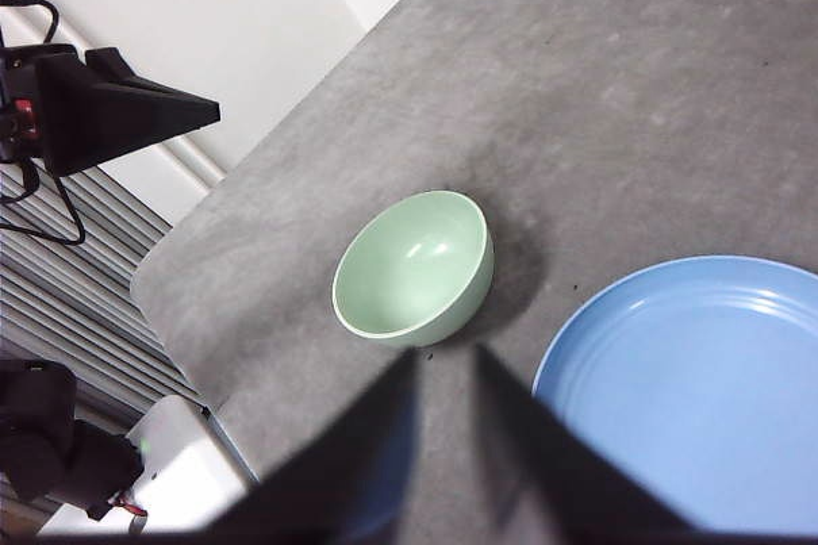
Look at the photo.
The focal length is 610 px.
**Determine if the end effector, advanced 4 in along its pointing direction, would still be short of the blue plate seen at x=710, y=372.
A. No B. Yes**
B.

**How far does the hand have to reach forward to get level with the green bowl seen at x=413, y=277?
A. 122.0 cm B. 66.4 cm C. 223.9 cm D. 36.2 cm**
D.

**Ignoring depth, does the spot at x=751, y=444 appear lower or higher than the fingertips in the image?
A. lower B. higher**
A.

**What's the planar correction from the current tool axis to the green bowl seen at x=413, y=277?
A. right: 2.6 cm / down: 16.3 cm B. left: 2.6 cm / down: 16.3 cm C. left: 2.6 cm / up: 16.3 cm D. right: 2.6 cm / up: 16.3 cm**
B.

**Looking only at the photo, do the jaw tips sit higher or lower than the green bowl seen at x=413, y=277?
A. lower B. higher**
A.

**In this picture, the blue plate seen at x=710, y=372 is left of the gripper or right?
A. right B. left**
A.

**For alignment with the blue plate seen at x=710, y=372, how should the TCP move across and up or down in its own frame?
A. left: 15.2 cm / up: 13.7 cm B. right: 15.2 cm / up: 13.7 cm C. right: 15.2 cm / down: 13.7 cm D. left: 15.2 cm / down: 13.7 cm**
C.

